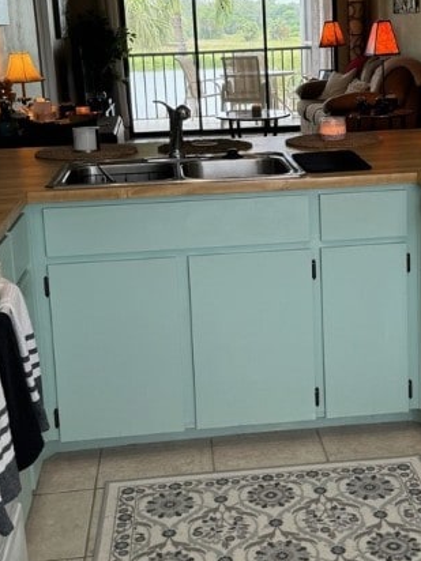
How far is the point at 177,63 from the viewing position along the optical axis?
25.4 ft

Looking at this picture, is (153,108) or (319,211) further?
(153,108)

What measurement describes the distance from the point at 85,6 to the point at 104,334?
19.9ft

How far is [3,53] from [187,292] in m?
3.80

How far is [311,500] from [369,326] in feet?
2.04

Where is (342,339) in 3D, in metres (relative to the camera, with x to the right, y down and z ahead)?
(0.45, 0.20, 2.97)

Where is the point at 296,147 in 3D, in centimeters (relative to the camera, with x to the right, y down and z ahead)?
(33, -51, 329)

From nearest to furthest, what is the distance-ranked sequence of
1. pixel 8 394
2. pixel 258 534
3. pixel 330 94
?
pixel 8 394
pixel 258 534
pixel 330 94

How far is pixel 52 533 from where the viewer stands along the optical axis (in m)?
2.63

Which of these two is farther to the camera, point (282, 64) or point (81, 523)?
point (282, 64)

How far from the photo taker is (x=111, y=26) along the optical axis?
793cm

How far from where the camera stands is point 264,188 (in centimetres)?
278

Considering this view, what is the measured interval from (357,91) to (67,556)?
5581 millimetres

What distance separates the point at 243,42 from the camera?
315 inches

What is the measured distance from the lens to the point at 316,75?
950 cm

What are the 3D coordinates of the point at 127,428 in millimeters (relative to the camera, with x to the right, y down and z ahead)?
(-277, 494, 3015)

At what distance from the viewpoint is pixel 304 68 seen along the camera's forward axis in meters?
9.41

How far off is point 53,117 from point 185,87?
2.65 metres

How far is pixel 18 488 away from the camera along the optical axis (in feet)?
6.36

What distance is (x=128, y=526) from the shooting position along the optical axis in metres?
2.64

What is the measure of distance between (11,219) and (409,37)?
243 inches

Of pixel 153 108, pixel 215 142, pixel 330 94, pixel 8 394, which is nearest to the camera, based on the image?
pixel 8 394
